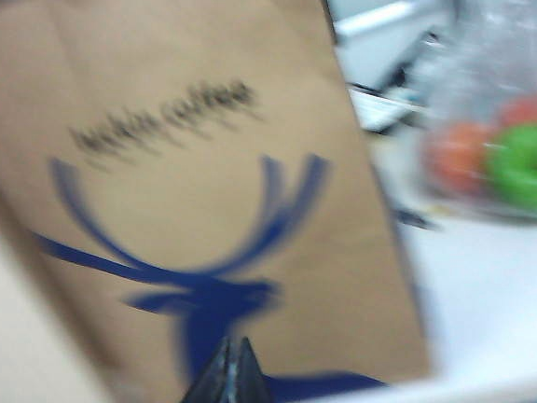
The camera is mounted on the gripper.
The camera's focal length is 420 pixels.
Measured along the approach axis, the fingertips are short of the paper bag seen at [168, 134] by fourteen centimetres.
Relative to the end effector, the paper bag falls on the left.
